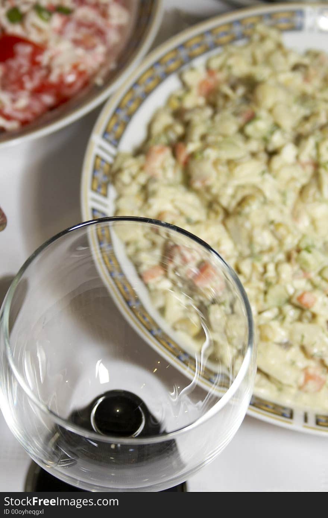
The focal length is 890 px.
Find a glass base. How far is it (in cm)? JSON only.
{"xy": [58, 486], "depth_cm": 36.1}
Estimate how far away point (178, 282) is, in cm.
34.5
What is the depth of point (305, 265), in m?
0.400
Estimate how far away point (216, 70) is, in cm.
46.1
